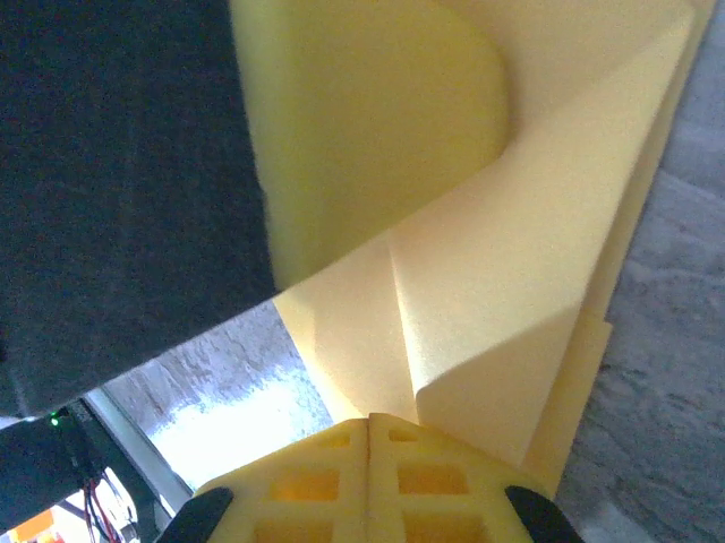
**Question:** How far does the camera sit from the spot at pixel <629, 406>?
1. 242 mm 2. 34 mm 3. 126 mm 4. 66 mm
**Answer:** 4

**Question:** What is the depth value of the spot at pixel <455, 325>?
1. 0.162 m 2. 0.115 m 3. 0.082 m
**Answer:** 3

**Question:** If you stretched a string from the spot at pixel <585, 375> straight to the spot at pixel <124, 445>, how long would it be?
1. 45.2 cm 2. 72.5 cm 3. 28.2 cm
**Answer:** 3

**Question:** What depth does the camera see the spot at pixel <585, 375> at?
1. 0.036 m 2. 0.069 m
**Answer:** 2

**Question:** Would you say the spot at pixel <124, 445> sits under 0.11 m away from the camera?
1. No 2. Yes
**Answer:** 1

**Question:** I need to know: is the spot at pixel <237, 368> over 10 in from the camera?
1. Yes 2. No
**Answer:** 2

